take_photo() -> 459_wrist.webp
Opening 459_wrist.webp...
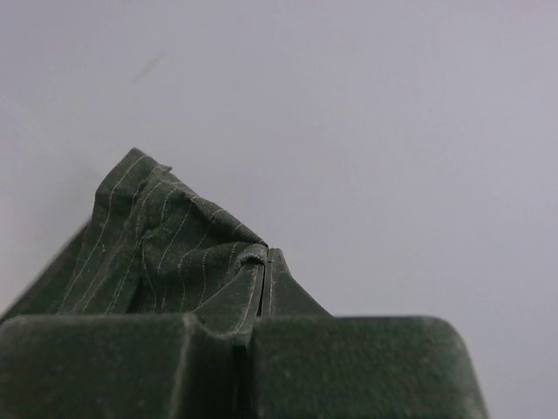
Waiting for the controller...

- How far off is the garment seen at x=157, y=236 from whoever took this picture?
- Roughly 20.3 centimeters from the viewpoint.
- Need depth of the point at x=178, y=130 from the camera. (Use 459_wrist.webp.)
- Its depth is about 21.5 centimeters.
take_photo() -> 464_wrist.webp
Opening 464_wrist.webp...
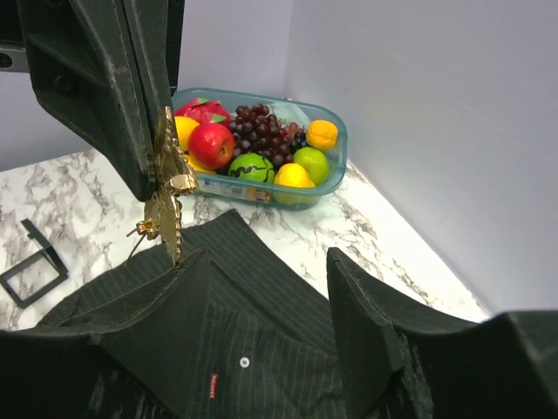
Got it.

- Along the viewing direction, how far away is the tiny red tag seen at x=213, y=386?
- Roughly 37.7 centimeters from the viewpoint.
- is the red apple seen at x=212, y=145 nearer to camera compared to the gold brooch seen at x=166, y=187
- nope
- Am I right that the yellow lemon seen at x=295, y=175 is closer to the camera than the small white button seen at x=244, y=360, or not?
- nope
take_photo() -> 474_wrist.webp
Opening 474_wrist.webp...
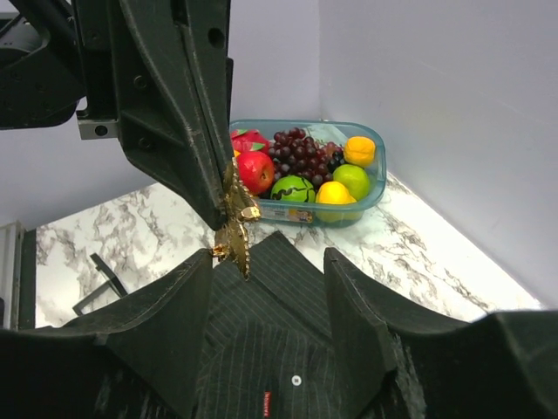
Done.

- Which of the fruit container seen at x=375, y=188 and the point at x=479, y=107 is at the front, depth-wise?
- The point at x=479, y=107 is nearer the lens.
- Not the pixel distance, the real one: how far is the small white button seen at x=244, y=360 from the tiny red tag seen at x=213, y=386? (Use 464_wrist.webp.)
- roughly 5.1 centimeters
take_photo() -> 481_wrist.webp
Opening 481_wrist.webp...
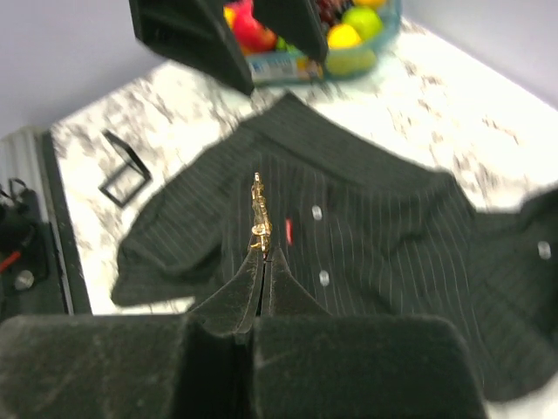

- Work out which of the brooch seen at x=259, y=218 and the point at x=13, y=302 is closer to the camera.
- The brooch seen at x=259, y=218 is closer.
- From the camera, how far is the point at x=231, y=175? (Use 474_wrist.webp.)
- Approximately 13.2 centimeters.
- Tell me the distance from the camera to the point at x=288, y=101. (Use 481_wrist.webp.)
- Close to 58.9 centimeters.
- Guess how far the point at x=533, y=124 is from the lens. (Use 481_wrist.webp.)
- The depth is 47.8 centimeters.
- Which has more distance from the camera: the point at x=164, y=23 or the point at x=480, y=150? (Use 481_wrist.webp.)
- That's the point at x=480, y=150.
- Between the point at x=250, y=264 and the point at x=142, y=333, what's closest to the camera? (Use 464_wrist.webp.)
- The point at x=142, y=333, it seems.
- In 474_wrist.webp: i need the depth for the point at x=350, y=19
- About 65.9 centimeters.
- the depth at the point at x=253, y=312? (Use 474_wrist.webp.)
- Looks like 52.7 centimeters.
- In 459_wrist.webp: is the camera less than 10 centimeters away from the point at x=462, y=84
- nope
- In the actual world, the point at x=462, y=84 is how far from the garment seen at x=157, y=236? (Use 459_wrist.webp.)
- Estimated: 20.0 centimeters.
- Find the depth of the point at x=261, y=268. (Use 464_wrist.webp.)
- About 54.5 centimeters.
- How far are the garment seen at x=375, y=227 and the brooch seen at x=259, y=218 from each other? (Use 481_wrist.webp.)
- Best guess: 31.2 centimeters.
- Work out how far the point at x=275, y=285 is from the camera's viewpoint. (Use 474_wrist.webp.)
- The depth is 55.3 centimeters.
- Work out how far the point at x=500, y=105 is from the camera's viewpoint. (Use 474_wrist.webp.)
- Looks like 45.5 centimeters.
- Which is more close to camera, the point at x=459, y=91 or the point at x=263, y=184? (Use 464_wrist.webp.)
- The point at x=459, y=91.
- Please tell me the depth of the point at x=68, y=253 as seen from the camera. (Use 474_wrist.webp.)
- 65.0 centimeters or so.
